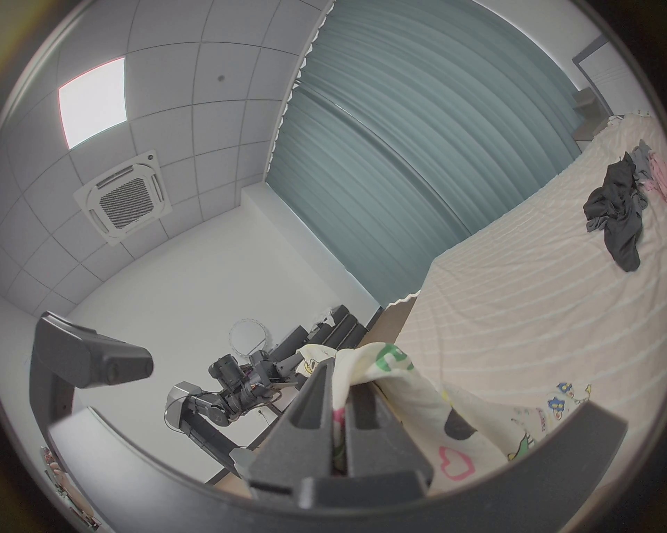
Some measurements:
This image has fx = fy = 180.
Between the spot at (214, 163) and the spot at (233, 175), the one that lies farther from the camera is the spot at (233, 175).
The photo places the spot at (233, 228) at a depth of 8.7 feet.
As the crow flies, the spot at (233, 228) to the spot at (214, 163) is 3.5 feet.
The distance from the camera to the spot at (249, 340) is 6.8 feet.
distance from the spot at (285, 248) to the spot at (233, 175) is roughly 4.4 feet
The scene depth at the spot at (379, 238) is 7.0 feet.
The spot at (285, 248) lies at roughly 8.7 feet from the camera.
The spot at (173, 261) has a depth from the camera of 6.6 feet.
